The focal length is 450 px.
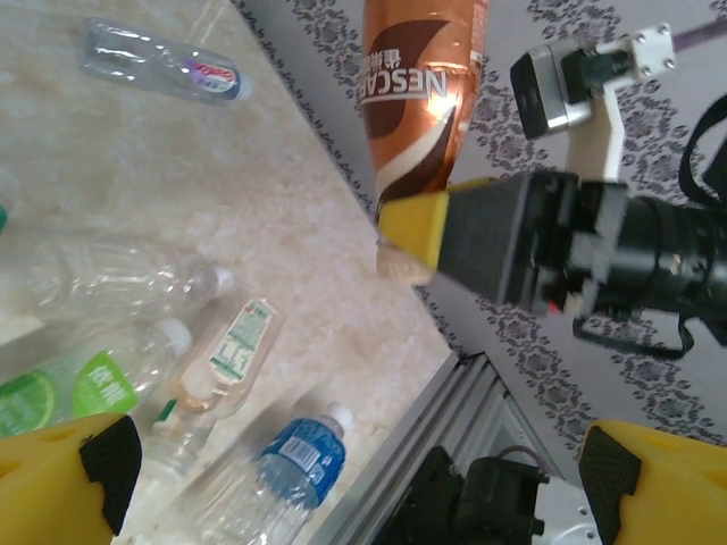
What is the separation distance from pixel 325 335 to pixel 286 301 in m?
0.060

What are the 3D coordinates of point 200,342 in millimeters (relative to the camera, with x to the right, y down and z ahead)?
(-124, 53, 356)

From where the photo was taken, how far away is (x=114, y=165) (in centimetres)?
41.9

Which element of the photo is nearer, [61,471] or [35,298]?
[61,471]

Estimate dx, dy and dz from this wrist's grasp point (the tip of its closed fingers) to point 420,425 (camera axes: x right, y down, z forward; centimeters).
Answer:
(8.1, 15.3, 46.8)

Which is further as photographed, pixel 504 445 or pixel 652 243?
pixel 504 445

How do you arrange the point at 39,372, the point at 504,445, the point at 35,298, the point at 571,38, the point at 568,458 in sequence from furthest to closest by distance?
the point at 568,458 > the point at 504,445 > the point at 571,38 > the point at 35,298 > the point at 39,372

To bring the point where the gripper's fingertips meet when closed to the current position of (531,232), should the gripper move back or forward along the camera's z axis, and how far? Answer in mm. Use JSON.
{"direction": "forward", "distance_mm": 104}

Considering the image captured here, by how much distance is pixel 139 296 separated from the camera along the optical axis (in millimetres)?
331

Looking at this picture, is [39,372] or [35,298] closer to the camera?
[39,372]

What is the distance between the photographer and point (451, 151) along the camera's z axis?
21.4cm

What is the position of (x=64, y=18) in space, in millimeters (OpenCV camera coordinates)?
(-296, -261, 448)

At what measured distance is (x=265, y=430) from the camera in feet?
1.358

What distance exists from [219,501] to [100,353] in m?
0.158

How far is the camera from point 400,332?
60.7cm

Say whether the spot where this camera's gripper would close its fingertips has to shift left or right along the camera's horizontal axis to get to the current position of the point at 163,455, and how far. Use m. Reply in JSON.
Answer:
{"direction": "left", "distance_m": 0.134}

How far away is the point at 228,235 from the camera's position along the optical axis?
47.8 cm

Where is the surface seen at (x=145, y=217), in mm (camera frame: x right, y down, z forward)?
(-198, -56, 420)

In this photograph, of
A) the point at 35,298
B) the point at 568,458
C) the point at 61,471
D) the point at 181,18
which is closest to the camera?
the point at 61,471

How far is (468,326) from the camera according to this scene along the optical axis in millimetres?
725

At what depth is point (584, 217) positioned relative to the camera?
195 mm

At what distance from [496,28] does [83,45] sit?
47.0cm

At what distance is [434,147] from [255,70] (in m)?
0.510

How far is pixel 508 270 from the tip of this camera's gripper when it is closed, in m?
0.128

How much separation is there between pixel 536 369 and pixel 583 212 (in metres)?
0.552

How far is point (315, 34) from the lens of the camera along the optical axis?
68.7 centimetres

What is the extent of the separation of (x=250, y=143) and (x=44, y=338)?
33.1 cm
